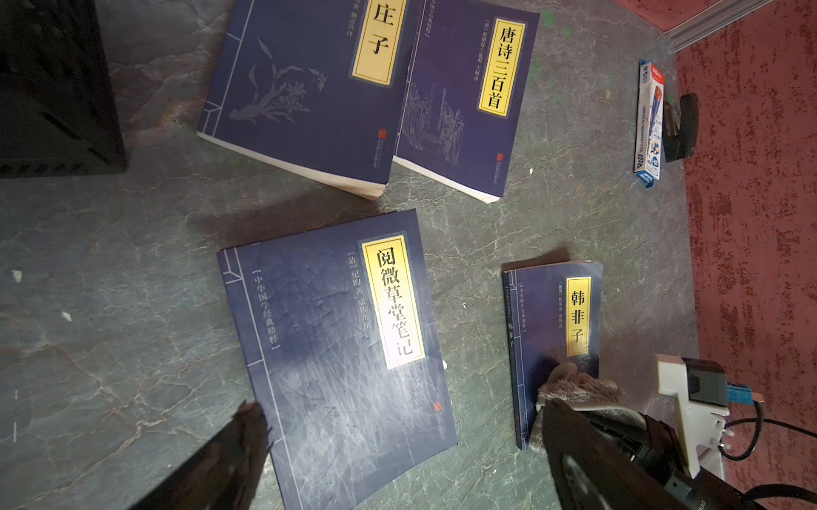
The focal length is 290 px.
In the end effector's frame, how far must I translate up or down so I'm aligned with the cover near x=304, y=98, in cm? up: 8.8 centimeters
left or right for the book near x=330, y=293 left
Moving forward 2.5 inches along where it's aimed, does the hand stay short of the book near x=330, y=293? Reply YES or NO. YES
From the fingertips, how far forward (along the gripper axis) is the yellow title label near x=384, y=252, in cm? ~11.7 centimeters
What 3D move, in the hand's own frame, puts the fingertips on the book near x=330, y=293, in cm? left: 5.0 centimeters / down: 2.2 centimeters / forward: 9.8 centimeters
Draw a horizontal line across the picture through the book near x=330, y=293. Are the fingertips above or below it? below
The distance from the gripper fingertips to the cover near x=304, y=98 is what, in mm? ~212 millimeters
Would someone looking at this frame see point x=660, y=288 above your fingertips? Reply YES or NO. YES
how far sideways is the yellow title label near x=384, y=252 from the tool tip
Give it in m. left: 0.015 meters
